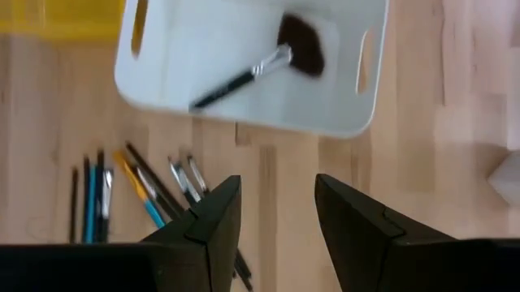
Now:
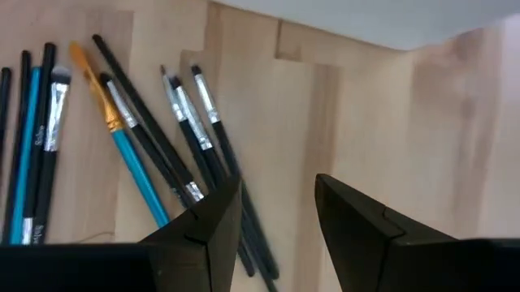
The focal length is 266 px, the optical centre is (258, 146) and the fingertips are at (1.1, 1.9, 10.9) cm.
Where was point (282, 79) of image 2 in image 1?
[241, 158]
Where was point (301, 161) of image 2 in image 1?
[257, 206]
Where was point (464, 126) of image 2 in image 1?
[353, 173]
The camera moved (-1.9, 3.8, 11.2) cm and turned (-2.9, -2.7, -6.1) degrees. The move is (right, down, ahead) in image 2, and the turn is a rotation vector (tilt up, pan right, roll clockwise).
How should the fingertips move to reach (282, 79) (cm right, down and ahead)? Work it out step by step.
Same point in image 1: (241, 158)
Lens distortion: small
With the camera's turn undone = (241, 158) rotated by (2.9, 2.7, 6.1) degrees = (253, 143)
Parallax in y = 143 − 79 = 64 px
Pixels from centre = 143 − 146 = -3 px
Depth = (focal length × move down − pixels from centre × move ahead) ÷ parallax = (266 × 3.8 − (-3) × 11.2) ÷ 64 = (1010.8 − (-33.6)) ÷ 64 = 1044.4 ÷ 64 = 16.3 cm
Right of the camera = (x − centre x) × depth ÷ focal length = (282 − 258) × 16.3 ÷ 266 = 1.5 cm
Down from the camera = (y − centre y) × depth ÷ focal length = (79 − 146) × 16.3 ÷ 266 = -4.1 cm
Offset = (right, down, depth) − fingertips = (1.5, -4.1, 16.3) − (1.1, 1.9, 10.9) = (0.4, -6.0, 5.4) cm
Would closing now pinch that exact spot? no
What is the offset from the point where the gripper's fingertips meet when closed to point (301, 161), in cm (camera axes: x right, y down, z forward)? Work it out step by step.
Same point in image 1: (257, 206)
Lens distortion: small
With the camera's turn undone = (257, 206) rotated by (2.9, 2.7, 6.1) degrees = (264, 192)
Parallax in x = 264 − 301 = -37 px
Pixels from centre = 264 − 258 = 6 px
Depth = (focal length × move right − pixels from centre × move ahead) ÷ parallax = (266 × (-1.9) − 6 × 11.2) ÷ (-37) = (-505.4 − 67.2) ÷ (-37) = -572.6 ÷ (-37) = 15.5 cm
Right of the camera = (x − centre x) × depth ÷ focal length = (301 − 258) × 15.5 ÷ 266 = 2.5 cm
Down from the camera = (y − centre y) × depth ÷ focal length = (161 − 146) × 15.5 ÷ 266 = 0.9 cm
Offset = (right, down, depth) − fingertips = (2.5, 0.9, 15.5) − (1.1, 1.9, 10.9) = (1.4, -1.0, 4.6) cm
Would closing now pinch that exact spot? no
